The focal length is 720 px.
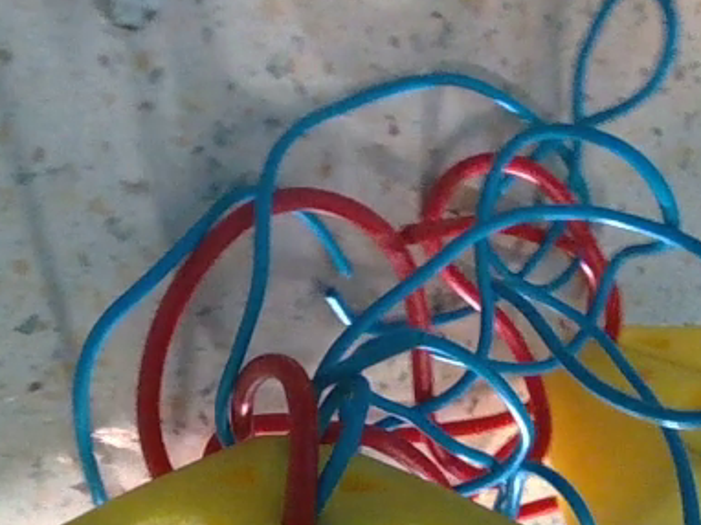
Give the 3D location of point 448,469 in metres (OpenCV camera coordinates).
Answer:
(0.015, 0.032, 0.115)

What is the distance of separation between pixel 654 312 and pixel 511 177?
71 millimetres

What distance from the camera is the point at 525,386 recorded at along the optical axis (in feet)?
0.43

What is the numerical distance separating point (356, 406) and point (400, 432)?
3.3cm

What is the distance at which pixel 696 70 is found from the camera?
0.14 m

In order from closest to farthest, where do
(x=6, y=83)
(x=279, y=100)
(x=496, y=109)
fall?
(x=6, y=83) → (x=279, y=100) → (x=496, y=109)

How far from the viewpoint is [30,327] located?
0.08 metres

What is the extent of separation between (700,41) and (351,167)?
0.08m

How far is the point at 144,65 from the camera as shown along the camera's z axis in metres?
0.08

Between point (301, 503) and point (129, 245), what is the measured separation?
3.7 centimetres

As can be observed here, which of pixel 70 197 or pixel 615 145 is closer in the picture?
pixel 70 197

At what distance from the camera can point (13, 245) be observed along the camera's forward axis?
78 millimetres

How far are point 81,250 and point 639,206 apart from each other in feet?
0.37

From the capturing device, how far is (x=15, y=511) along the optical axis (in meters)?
0.09

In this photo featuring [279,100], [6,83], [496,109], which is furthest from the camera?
[496,109]

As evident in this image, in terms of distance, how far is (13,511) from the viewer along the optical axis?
0.09 metres

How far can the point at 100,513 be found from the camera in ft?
0.23

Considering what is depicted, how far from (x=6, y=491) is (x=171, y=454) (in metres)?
0.02

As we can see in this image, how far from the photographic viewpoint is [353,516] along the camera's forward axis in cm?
7.3

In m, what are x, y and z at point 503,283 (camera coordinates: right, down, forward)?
(0.024, 0.003, 0.117)

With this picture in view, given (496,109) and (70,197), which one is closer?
(70,197)

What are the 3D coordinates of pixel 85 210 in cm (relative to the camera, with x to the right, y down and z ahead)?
(-3.1, -0.6, 8.1)

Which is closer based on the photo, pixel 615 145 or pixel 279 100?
pixel 279 100
